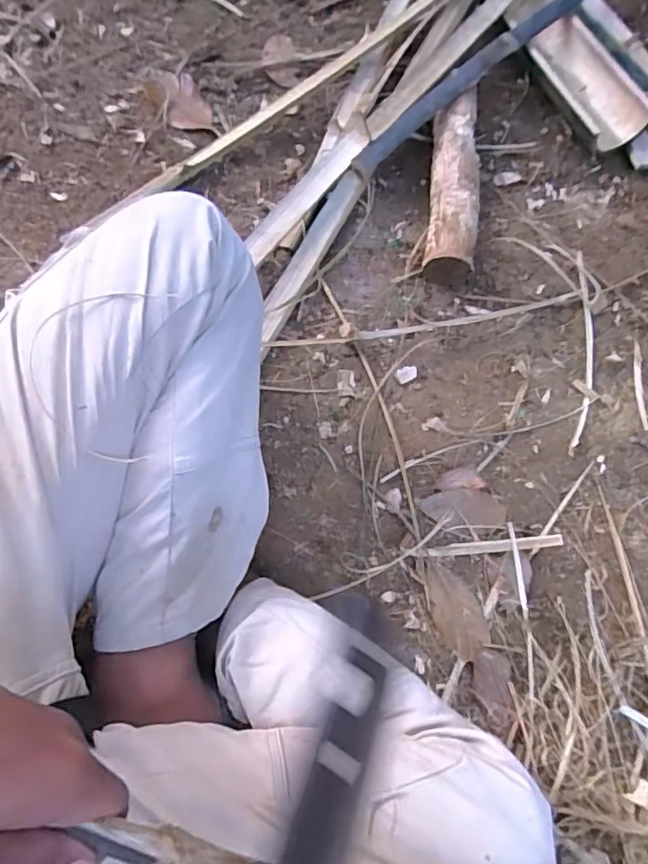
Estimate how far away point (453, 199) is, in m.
0.73
